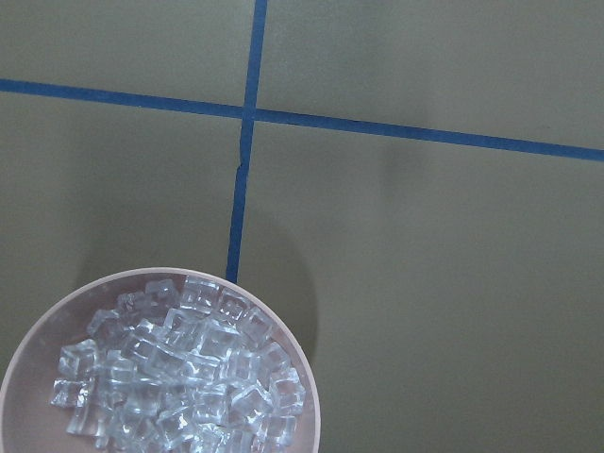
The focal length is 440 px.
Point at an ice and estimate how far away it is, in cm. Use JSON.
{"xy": [78, 360], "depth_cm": 31.5}
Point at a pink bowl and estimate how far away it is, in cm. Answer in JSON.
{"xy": [32, 425], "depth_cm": 29.4}
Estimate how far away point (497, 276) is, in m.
0.39
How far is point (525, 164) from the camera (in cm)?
38.5
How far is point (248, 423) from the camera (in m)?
0.32
